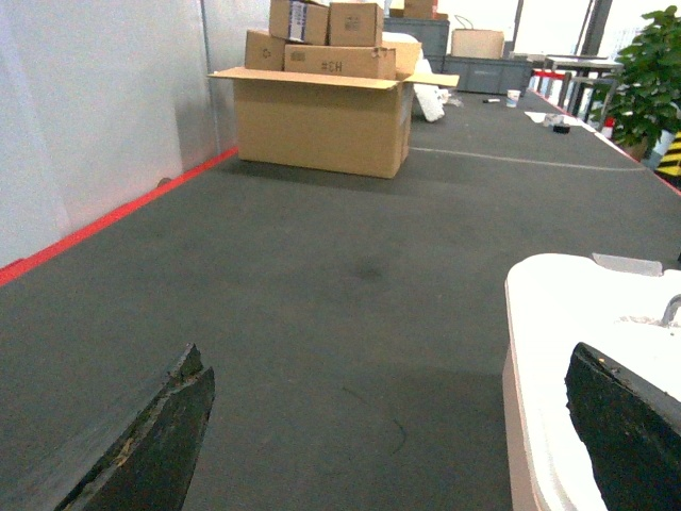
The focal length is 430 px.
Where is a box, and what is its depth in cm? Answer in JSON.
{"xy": [299, 21], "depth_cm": 108.9}
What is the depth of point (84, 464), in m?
0.06
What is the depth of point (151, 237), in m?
0.81
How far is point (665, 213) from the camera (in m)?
1.04
